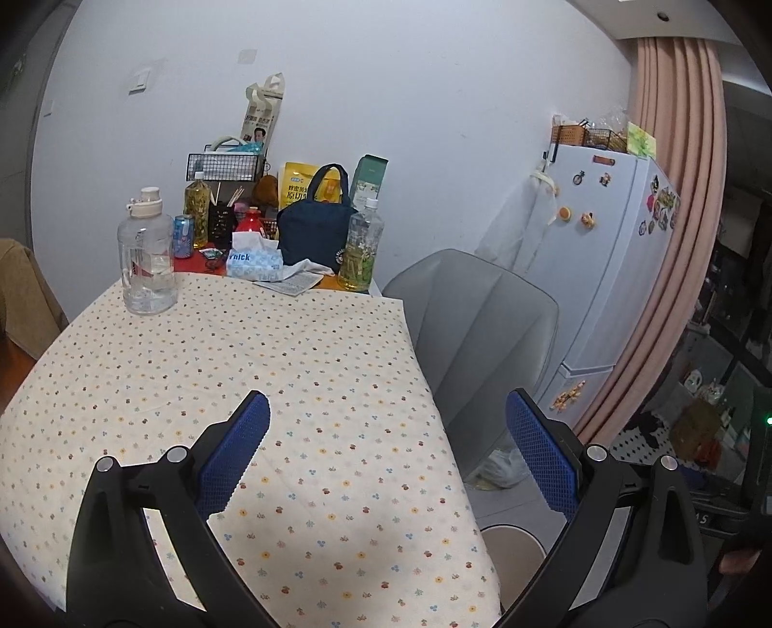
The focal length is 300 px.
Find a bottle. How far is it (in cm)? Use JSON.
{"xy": [365, 225], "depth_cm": 69.2}
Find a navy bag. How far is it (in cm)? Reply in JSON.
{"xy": [312, 227], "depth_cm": 74.0}
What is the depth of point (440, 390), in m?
0.76
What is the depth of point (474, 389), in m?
0.68
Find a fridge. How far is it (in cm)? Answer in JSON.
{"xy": [593, 247], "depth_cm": 88.1}
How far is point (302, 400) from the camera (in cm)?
37.8
